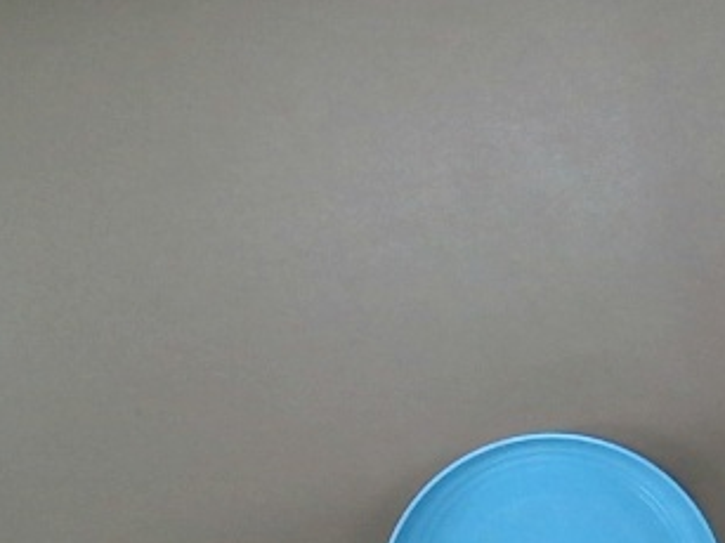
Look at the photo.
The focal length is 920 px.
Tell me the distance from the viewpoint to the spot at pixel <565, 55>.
Somewhere near 52.5 centimeters.
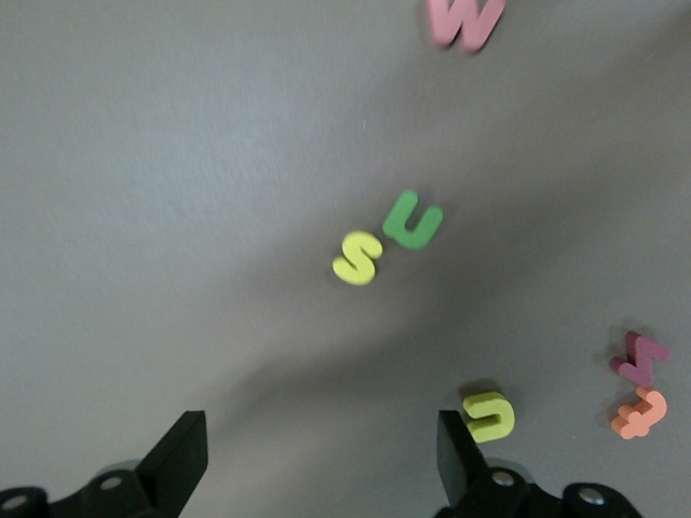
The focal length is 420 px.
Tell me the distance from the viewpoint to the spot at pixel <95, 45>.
Somewhere near 18.5 centimeters.
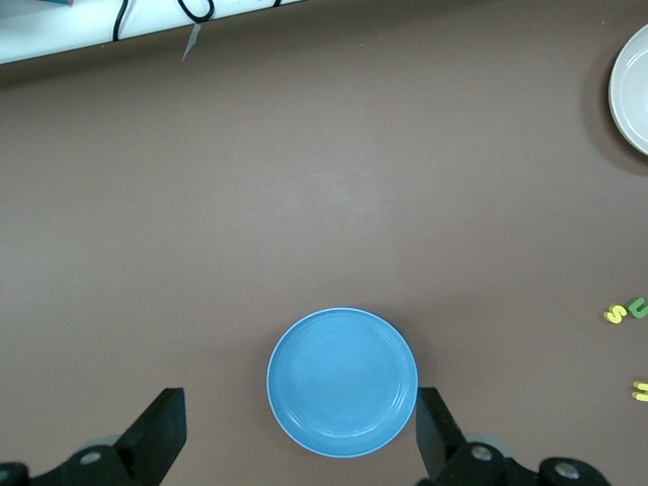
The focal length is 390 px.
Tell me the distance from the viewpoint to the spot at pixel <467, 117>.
Somewhere near 53.0 centimeters.
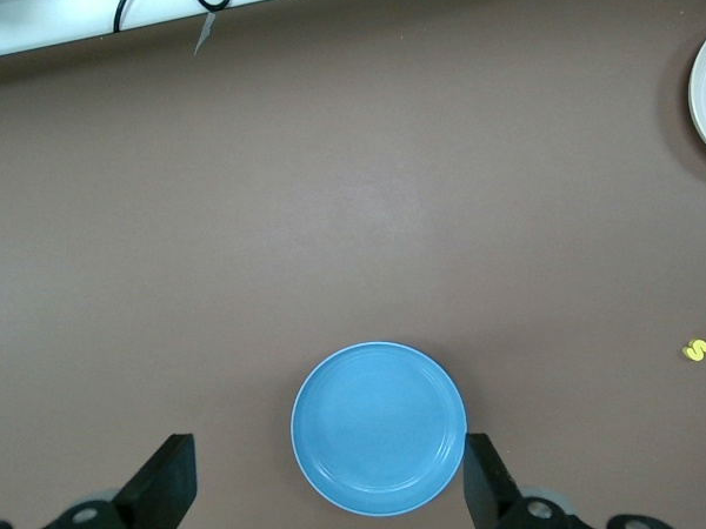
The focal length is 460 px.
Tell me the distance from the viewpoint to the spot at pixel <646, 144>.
Somewhere near 52.3 centimeters.
